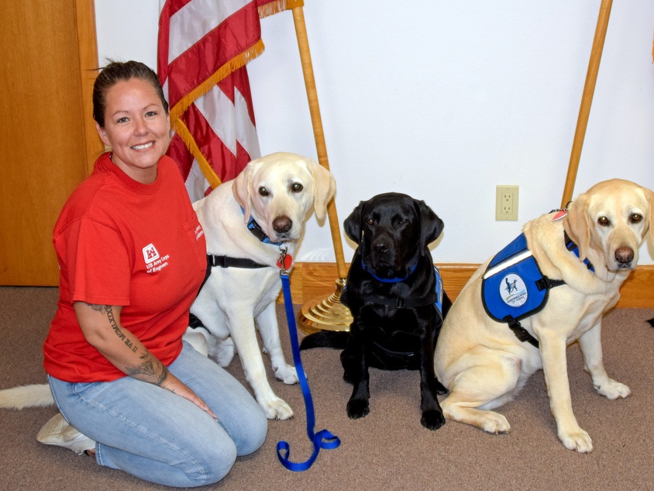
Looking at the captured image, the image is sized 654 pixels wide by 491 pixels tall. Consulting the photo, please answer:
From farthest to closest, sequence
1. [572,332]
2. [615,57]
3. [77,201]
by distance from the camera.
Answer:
1. [615,57]
2. [572,332]
3. [77,201]

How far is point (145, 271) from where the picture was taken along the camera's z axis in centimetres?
226

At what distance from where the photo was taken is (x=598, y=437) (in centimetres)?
251

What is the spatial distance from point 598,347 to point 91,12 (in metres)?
3.25

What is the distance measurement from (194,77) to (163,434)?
76.7 inches

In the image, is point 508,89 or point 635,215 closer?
point 635,215

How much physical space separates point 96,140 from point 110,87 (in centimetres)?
195

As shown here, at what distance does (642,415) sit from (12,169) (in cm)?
390

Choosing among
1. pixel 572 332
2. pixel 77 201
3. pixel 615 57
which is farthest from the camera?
pixel 615 57

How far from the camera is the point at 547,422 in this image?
2636 mm

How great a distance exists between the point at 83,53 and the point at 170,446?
102 inches

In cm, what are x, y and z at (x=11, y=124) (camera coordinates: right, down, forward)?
(-201, -77, 417)

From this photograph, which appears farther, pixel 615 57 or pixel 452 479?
pixel 615 57

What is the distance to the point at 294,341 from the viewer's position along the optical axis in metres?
2.60

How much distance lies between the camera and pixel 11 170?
4258 millimetres

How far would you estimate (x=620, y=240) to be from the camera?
7.40ft

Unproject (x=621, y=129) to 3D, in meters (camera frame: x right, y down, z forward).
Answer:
(1.64, -0.64, 3.58)

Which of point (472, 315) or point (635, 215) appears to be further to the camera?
point (472, 315)

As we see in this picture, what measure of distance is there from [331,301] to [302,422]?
1120 mm

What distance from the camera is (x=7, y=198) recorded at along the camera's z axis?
14.2 ft

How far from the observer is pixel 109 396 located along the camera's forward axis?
7.43 ft

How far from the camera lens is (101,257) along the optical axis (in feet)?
6.79

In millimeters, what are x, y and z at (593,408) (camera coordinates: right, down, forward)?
(1126, 688, 2726)
